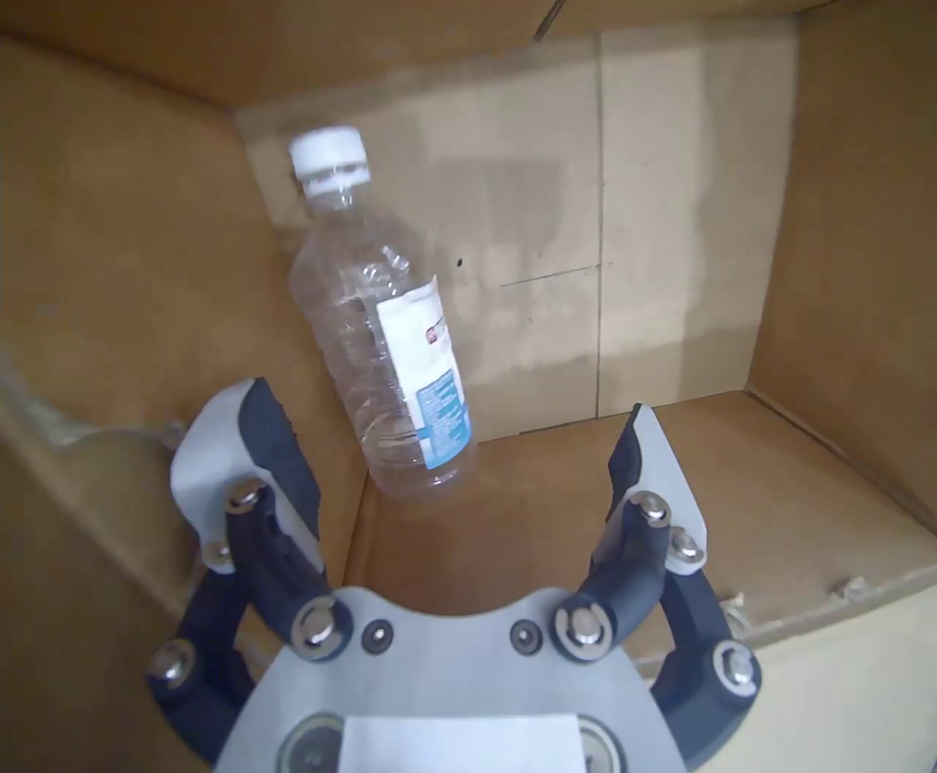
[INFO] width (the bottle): 6.0 centimetres
